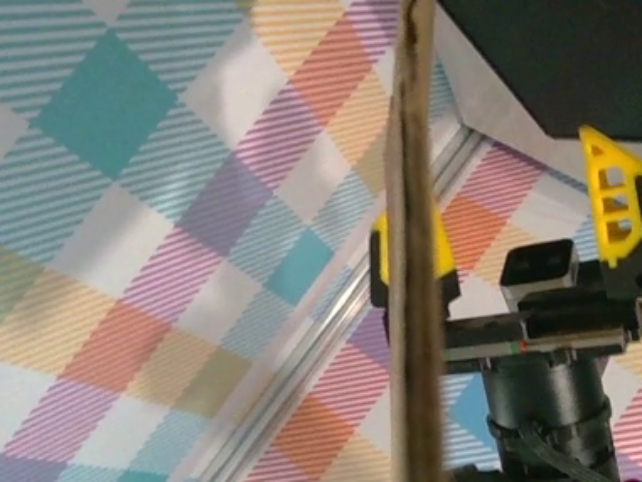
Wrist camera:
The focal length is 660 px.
Ranking the point at (509, 479) and the point at (95, 260) by distance from the camera, which comes out farther?
=> point at (95, 260)
the point at (93, 476) or the point at (553, 69) nearer to camera
=> point at (553, 69)
Please compute the straight-line distance between the point at (447, 209) and the point at (553, 69). Report lengths in m. Digits only.
=> 0.437
Estimate the distance from the camera to the point at (287, 66). Report lengths in m. Digits only.
=> 0.644
Could you estimate how far the point at (447, 209) is from the camera, in m? Digits only.
=> 0.938
Work out how far the point at (476, 265) is from the camera's viewpoint. Report lengths in m. Digits only.
=> 0.889
What is the distance between the point at (509, 479) and the point at (93, 476), measured point to point, in m? Digits only.
=> 0.563
